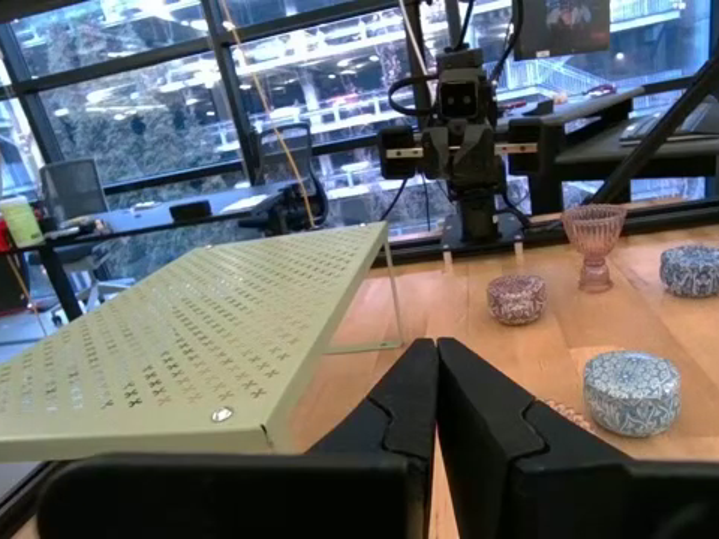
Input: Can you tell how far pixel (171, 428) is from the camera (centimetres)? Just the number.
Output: 21.3
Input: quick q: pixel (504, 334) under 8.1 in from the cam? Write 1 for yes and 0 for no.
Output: 0
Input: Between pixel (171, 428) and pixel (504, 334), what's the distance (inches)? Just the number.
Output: 14.9
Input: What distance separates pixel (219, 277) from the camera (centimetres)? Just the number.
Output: 42.2
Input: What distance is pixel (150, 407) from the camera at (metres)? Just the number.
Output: 0.234
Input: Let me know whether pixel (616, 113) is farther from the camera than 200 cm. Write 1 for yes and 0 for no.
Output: 0
